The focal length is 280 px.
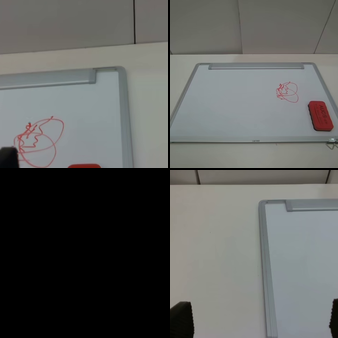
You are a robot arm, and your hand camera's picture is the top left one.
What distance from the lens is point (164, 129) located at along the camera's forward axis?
0.502 meters

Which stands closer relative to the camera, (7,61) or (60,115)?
(60,115)

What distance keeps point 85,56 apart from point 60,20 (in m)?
0.103

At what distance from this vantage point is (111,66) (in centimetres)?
64.7

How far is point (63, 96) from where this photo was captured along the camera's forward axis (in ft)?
1.958

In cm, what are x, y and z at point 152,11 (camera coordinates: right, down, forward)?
(15.6, -16.6, 63.4)

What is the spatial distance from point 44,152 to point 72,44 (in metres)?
0.306

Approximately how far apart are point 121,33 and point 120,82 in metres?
0.147

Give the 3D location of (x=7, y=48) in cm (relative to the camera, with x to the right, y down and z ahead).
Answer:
(-19.1, -8.9, 73.8)

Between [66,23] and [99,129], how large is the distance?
280 mm

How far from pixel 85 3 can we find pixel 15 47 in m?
0.219

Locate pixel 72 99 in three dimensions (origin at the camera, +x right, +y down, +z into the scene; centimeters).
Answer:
(-2.4, 3.2, 58.8)

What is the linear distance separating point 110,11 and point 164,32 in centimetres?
14.6

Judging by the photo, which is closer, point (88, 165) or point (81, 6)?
point (88, 165)

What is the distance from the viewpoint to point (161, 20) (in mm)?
650

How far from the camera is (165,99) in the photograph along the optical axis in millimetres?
551

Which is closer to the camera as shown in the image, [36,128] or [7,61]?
[36,128]

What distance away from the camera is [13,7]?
65.0cm

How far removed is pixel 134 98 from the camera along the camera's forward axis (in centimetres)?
56.7

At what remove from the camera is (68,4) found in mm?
635

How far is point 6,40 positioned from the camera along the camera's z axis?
72.0 cm
